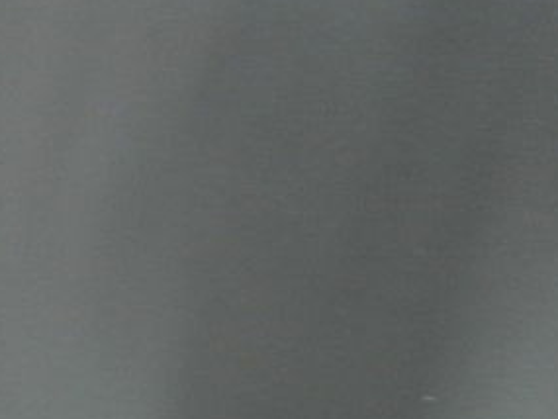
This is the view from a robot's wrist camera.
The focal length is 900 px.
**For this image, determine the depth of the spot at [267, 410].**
11.1 in

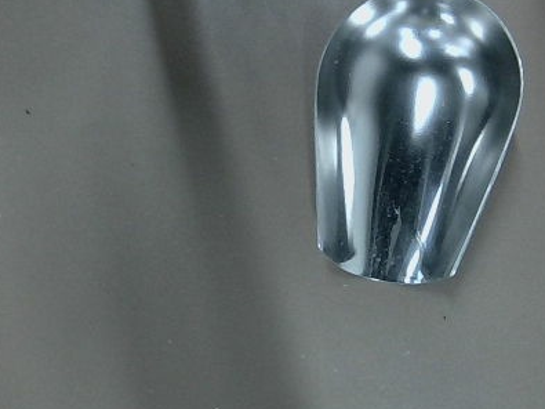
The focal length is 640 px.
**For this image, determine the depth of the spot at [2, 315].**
14.2 in

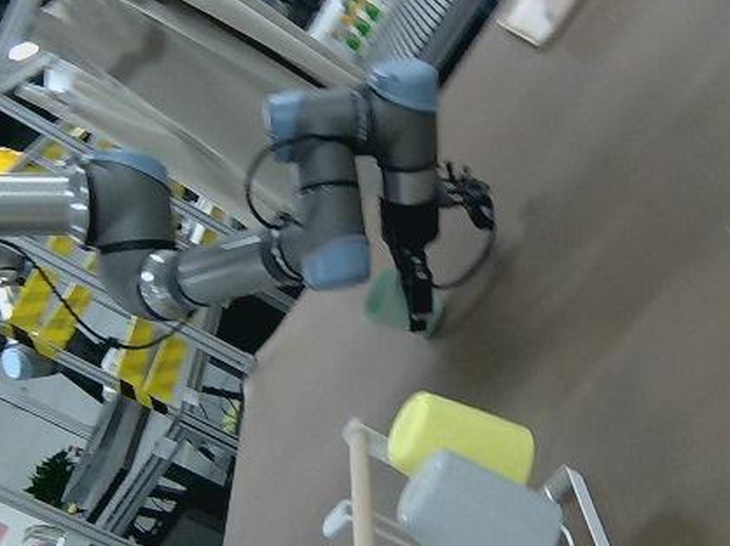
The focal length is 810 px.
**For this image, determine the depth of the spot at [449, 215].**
47.8 in

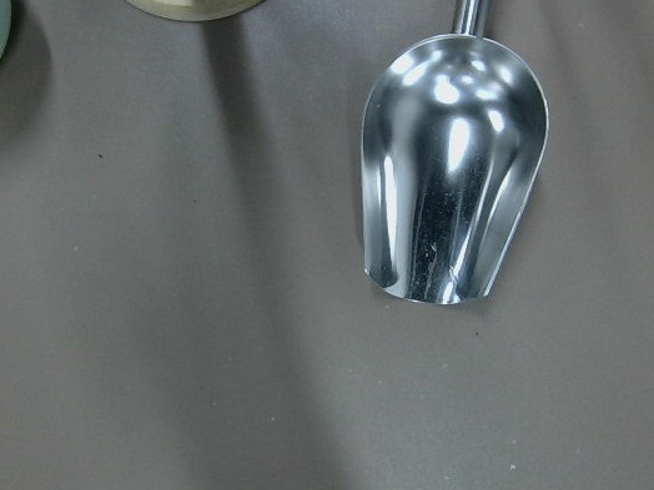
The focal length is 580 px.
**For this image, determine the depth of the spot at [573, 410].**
13.1 in

